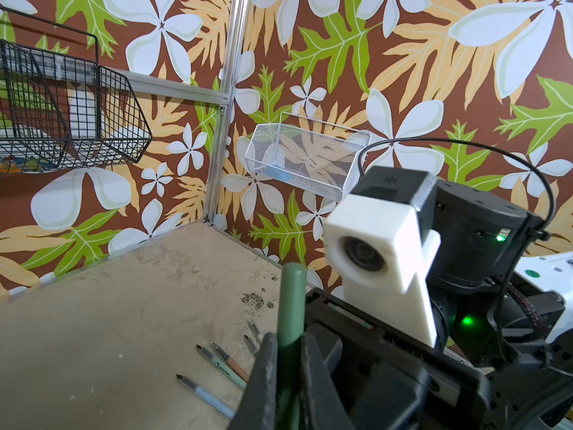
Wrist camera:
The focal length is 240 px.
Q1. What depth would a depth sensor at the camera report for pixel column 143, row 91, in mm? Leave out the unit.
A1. 500

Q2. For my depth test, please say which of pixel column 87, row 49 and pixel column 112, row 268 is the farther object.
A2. pixel column 112, row 268

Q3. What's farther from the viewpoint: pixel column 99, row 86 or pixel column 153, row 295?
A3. pixel column 153, row 295

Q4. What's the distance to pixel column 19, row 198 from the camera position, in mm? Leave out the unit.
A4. 424

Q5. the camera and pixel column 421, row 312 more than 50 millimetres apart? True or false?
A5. True.

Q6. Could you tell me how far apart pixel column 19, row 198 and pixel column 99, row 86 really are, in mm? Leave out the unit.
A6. 231

